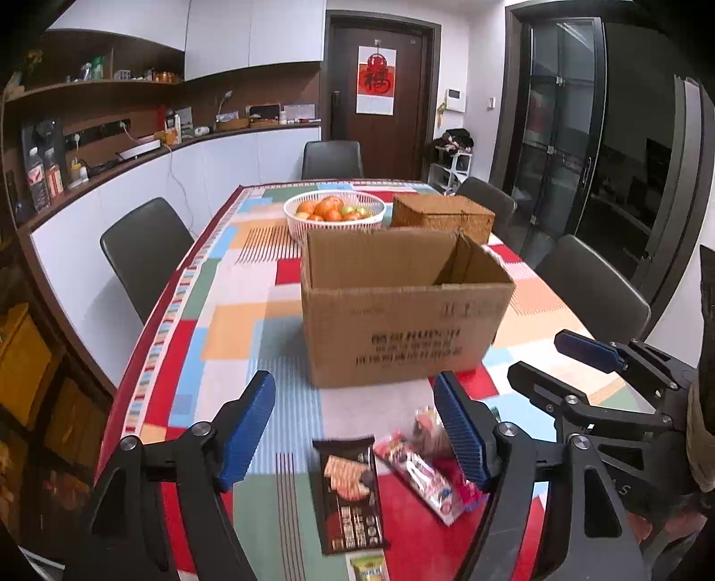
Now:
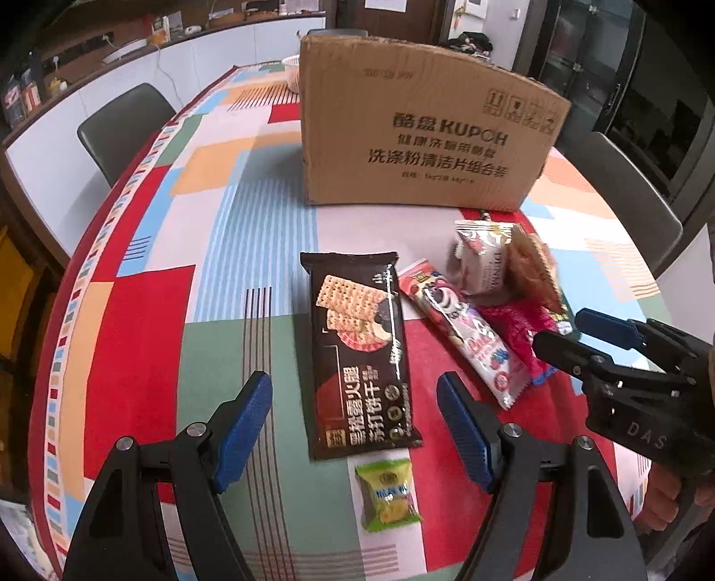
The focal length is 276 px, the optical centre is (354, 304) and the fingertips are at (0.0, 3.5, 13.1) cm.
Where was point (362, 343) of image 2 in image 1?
[352, 496]
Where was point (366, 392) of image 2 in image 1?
[355, 521]
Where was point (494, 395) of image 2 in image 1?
[440, 518]
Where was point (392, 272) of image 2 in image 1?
[370, 451]
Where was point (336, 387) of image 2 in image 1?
[337, 518]
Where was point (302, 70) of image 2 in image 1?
[305, 310]
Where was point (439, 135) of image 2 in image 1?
[406, 341]
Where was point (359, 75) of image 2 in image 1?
[346, 314]
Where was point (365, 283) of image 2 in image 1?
[353, 460]
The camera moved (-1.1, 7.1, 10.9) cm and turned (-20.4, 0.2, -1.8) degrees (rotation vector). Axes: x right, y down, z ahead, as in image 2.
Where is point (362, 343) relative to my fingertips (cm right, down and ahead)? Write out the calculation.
Match in image 1: (352, 496)
Lens distortion: too large to triangulate
Depth ≈ 14.7 cm
Right of the camera = (x - centre x) × depth / focal length = (362 - 354) × 14.7 / 276 = 0.4 cm
Down from the camera = (y - centre y) × depth / focal length = (343 - 304) × 14.7 / 276 = 2.1 cm
From the fingertips = (right, down, depth) - fingertips = (0.4, 2.1, 14.7) - (0.0, 3.5, 13.1) = (0.4, -1.4, 1.6) cm
Between the fingers? no
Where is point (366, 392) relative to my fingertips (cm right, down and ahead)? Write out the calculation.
Match in image 1: (355, 521)
Lens distortion: too large to triangulate
Depth ≈ 14.0 cm
Right of the camera ≈ 0.7 cm
Down from the camera ≈ 4.6 cm
From the fingertips = (right, down, depth) - fingertips = (0.7, 4.6, 14.0) - (0.0, 3.5, 13.1) = (0.7, 1.1, 0.9) cm
Between the fingers? maybe
